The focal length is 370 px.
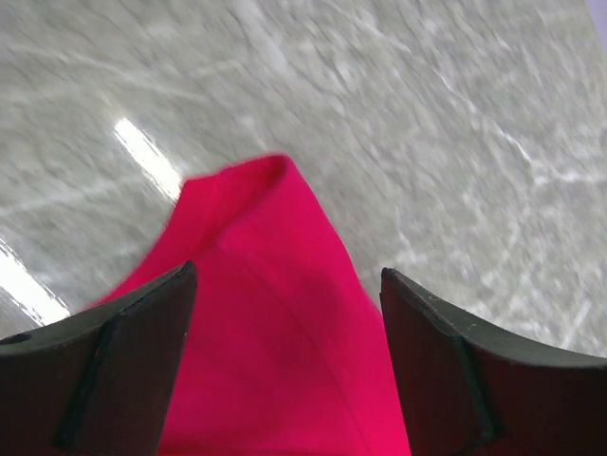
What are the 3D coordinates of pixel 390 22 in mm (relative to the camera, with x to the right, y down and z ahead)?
(63, -148, 262)

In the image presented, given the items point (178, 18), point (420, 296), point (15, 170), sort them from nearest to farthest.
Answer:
1. point (420, 296)
2. point (15, 170)
3. point (178, 18)

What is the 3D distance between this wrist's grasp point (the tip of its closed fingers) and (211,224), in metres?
0.076

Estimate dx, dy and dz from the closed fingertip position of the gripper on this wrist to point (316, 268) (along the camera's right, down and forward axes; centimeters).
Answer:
(1.4, 0.4, 6.2)

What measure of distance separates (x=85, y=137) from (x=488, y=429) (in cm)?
21.0

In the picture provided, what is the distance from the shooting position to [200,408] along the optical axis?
0.205m

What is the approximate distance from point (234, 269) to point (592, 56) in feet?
1.309

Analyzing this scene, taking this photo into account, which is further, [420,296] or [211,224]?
[211,224]

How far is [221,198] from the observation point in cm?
21.2

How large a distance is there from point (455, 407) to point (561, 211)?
345mm

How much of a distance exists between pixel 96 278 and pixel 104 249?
0.016m

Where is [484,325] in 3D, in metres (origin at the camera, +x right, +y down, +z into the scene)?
(0.044, 0.023, 0.089)

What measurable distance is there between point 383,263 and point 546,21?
27.1cm

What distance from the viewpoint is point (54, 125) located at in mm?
186

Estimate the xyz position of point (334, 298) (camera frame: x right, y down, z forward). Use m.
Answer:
(0.019, 0.040, 0.220)

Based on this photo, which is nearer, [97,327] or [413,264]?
[97,327]

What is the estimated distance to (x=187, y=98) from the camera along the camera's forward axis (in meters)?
0.210

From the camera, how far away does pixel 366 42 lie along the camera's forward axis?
0.837 feet

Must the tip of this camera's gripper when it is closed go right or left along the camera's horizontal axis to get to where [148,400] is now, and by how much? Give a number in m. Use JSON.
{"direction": "left", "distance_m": 0.038}

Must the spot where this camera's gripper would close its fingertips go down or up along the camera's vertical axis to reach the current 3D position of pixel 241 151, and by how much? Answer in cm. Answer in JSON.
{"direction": "up", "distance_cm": 6.5}

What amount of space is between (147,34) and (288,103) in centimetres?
8.7

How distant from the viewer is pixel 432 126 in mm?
280

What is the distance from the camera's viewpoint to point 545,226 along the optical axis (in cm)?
33.6

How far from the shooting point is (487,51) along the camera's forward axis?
0.985 feet

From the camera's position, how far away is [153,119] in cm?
20.3

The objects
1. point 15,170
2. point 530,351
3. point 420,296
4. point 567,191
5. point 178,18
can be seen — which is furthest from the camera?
point 567,191
